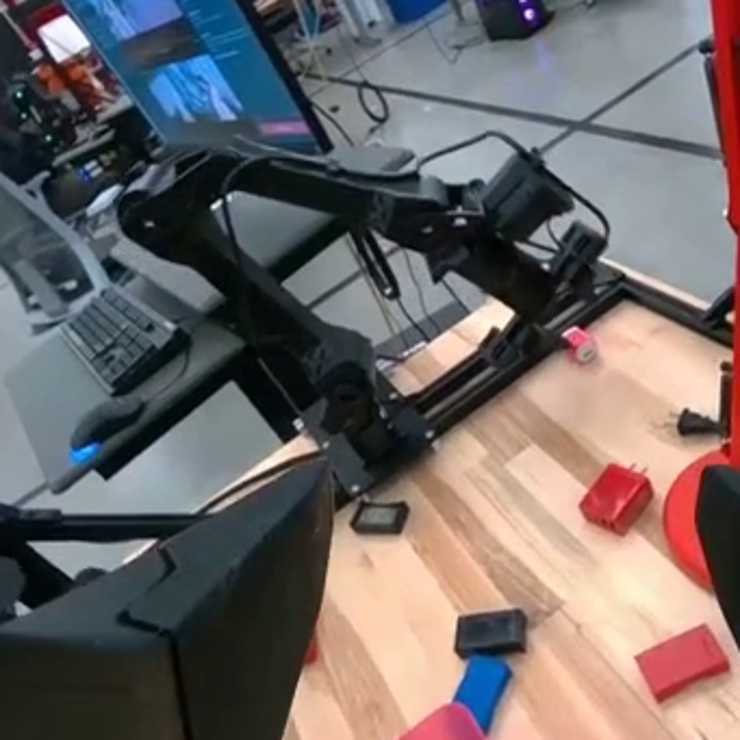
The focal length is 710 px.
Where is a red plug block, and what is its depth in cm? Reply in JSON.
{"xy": [617, 498], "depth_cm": 65.5}
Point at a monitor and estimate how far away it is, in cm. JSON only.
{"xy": [179, 35], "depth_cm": 104.1}
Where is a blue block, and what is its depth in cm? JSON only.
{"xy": [487, 675], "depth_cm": 58.7}
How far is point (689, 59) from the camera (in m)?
3.67
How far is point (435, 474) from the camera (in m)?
0.82
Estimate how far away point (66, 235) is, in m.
2.88
